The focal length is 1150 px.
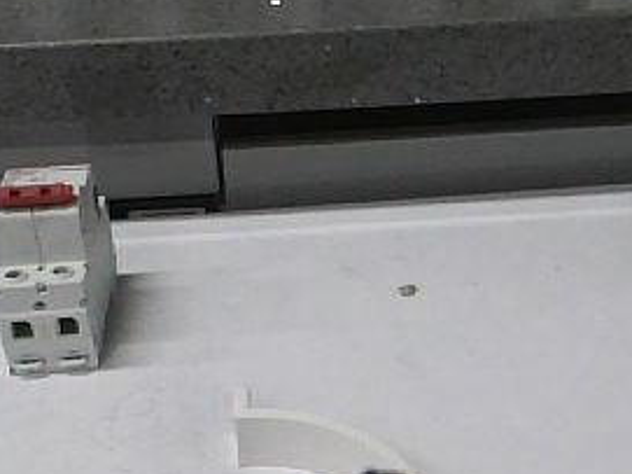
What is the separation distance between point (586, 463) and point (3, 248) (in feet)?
0.778

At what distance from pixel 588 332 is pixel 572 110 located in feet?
0.525

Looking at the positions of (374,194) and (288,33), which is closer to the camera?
(288,33)

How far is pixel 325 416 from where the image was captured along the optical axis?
0.432 m

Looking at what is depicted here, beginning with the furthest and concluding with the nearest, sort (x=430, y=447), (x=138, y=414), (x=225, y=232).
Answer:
(x=225, y=232) > (x=138, y=414) > (x=430, y=447)

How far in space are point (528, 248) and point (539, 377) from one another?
0.106m

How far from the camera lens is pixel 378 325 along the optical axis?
0.486 meters

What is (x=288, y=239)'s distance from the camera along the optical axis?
0.563 metres

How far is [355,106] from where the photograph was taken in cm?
54.7

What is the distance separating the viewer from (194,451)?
417 millimetres

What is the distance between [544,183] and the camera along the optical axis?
60.1cm

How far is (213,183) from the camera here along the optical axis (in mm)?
596

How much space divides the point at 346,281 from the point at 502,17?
0.143 metres

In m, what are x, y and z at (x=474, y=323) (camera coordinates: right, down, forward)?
(0.067, 0.037, 0.484)

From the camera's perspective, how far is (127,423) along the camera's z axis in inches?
17.09

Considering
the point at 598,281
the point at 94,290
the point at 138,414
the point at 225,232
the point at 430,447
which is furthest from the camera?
the point at 225,232

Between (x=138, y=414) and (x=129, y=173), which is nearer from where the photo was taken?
(x=138, y=414)

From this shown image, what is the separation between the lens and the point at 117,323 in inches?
19.68

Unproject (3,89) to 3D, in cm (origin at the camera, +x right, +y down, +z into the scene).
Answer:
(-14.4, -6.8, 53.8)

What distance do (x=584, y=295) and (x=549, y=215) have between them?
7.7 cm

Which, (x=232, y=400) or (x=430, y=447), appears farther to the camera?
(x=232, y=400)

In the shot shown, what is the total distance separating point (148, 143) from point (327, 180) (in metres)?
0.094

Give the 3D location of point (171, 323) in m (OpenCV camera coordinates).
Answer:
(-0.063, 0.037, 0.498)
